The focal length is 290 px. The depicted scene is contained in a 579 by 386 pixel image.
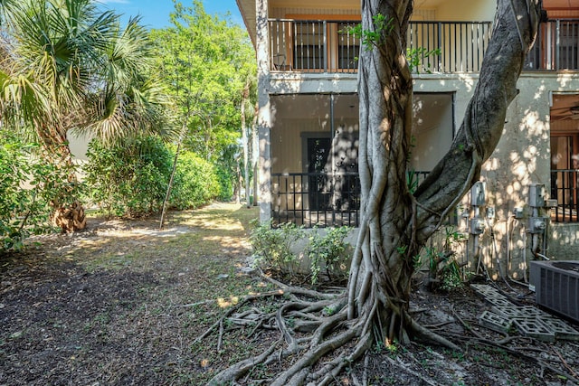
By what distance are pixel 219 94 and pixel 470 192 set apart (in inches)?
475

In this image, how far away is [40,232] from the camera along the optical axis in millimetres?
5062

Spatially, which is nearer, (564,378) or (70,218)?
(564,378)

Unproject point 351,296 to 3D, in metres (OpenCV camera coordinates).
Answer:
(0.61, 1.02, 2.91)

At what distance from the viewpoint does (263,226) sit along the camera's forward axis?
4.89 meters

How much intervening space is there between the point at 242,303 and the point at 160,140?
759cm

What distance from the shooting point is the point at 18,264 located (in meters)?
4.77

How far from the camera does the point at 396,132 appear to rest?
8.63ft

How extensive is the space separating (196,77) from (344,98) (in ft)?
24.1

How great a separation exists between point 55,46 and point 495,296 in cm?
881

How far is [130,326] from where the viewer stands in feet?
10.9

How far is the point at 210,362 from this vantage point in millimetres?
2705

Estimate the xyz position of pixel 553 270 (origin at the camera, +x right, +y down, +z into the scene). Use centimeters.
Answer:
(352, 104, 393)

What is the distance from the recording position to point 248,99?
16828 millimetres

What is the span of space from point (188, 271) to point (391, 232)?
143 inches

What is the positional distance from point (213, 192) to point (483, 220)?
44.4 ft

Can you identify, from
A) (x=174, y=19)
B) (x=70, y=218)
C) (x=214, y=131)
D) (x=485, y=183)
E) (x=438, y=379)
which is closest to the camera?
(x=438, y=379)

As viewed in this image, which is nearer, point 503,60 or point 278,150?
point 503,60

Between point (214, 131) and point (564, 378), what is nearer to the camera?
point (564, 378)

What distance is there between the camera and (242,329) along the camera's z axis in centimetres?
324

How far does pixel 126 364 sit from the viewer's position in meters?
2.70

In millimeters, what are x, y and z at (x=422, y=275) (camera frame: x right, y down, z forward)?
(2305, 1432, 5113)

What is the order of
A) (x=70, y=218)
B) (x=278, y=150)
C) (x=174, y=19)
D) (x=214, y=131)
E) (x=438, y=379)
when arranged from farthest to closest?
(x=214, y=131)
(x=174, y=19)
(x=278, y=150)
(x=70, y=218)
(x=438, y=379)
